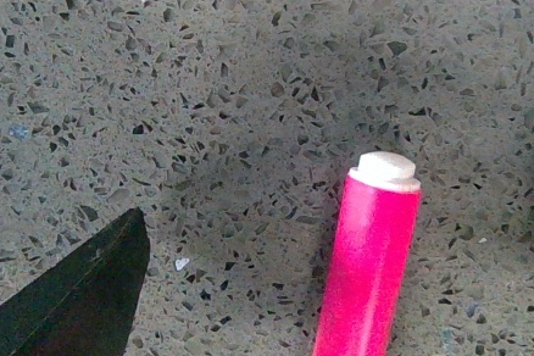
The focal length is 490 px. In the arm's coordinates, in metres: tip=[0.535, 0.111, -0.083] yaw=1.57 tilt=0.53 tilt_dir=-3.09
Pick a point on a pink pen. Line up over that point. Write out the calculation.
Pink pen: pixel (365, 282)
Spot straight below the gripper: (335, 225)
Gap right in the image ≈ 0.006 m
Gap up in the image ≈ -0.010 m
Image right, in the arm's axes = (cos(yaw), sin(yaw)) = (cos(1.57), sin(1.57)) = (0.001, 1.000)
Image up, in the arm's axes = (-sin(yaw), cos(yaw)) = (-1.000, 0.001)
Move = gap right * image right + gap up * image up = 0.006 * (0.001, 1.000) + (-0.010) * (-1.000, 0.001) = (0.010, 0.006) m
Goal = tip + move = (0.535, 0.111) + (0.010, 0.006) = (0.545, 0.117) m
Length of the move = sqrt(0.010^2 + 0.006^2) = 0.012 m
Lined up before the move (within 0.02 m)? 0.012 < 0.02, so yes
